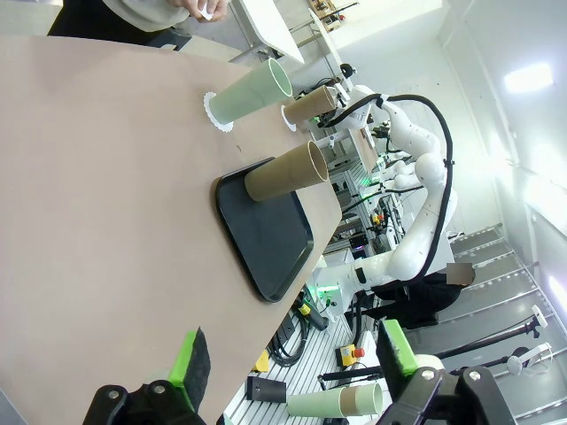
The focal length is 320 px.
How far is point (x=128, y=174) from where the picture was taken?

40 cm.

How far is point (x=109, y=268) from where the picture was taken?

33 cm.

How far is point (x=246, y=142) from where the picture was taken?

73 cm.

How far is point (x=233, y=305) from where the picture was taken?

52 cm.

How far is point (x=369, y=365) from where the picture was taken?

119 cm.

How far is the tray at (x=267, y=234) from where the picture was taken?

68 cm.

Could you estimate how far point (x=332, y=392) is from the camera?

73 cm.

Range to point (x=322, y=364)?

101 cm.

